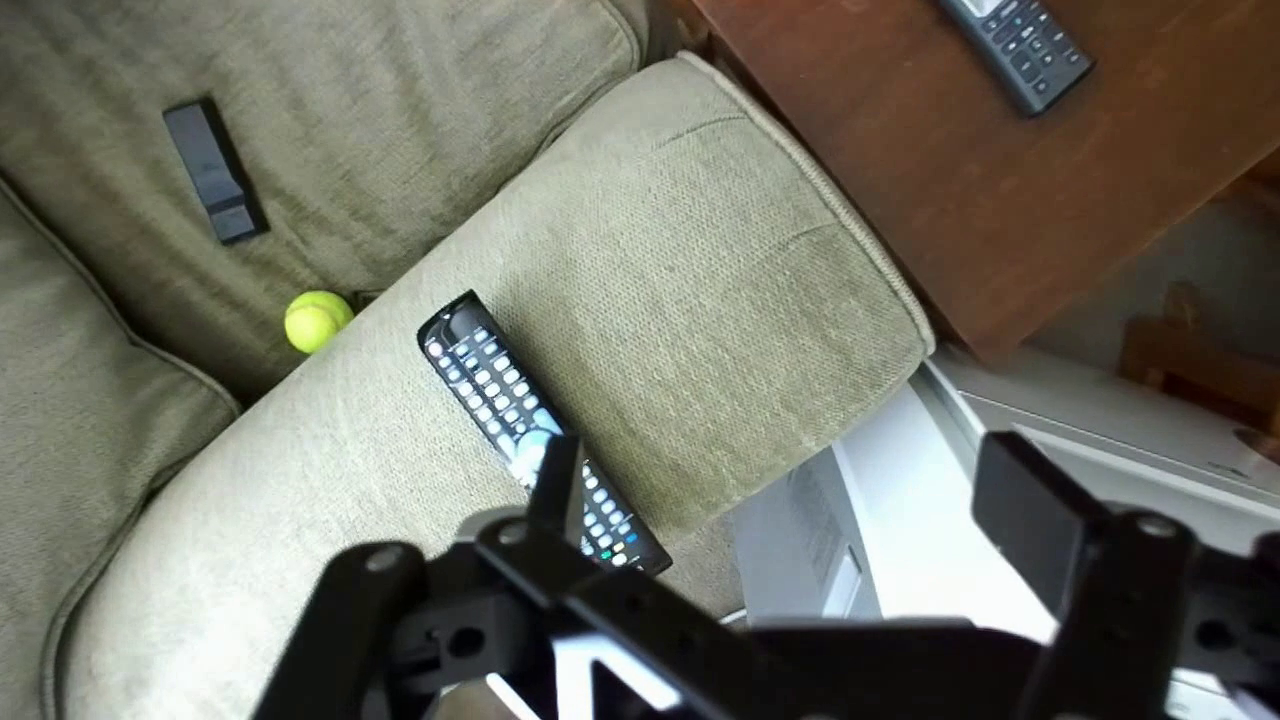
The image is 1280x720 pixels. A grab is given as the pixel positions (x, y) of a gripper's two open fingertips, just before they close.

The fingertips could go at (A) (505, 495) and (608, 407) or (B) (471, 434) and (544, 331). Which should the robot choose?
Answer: B

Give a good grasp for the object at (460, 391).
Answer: [[444, 408], [562, 343]]

